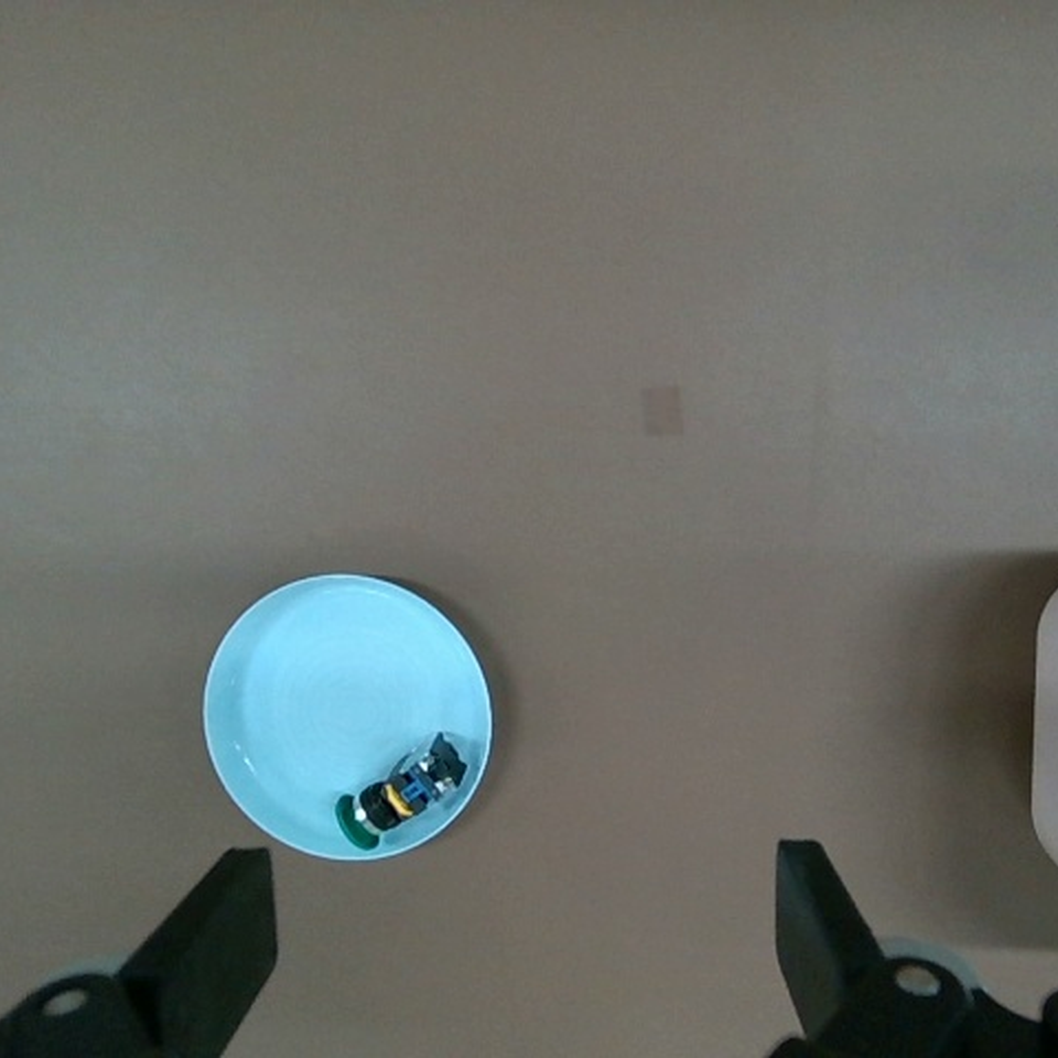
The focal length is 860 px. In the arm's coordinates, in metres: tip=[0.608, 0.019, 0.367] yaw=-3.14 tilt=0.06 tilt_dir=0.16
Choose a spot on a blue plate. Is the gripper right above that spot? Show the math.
Blue plate: pixel (294, 686)
Going straight down, the gripper lands at: (606, 578)
Error right in the picture ≈ -0.203 m
Error up in the picture ≈ -0.069 m
Picture right, in the arm's axes = (cos(yaw), sin(yaw)) = (cos(-3.14), sin(-3.14)) = (-1.000, -0.002)
Picture up, in the arm's axes = (-sin(yaw), cos(yaw)) = (0.002, -1.000)
Move = error right × picture right + error up × picture up = -0.203 × (-1.000, -0.002) + (-0.069) × (0.002, -1.000) = (0.203, 0.069) m
Goal = tip + move = (0.608, 0.019) + (0.203, 0.069) = (0.811, 0.088) m
Length of the move = √(0.203² + 0.069²) = 0.214 m
Lined up (within 0.02 m)? 0.214 ≥ 0.02, so no
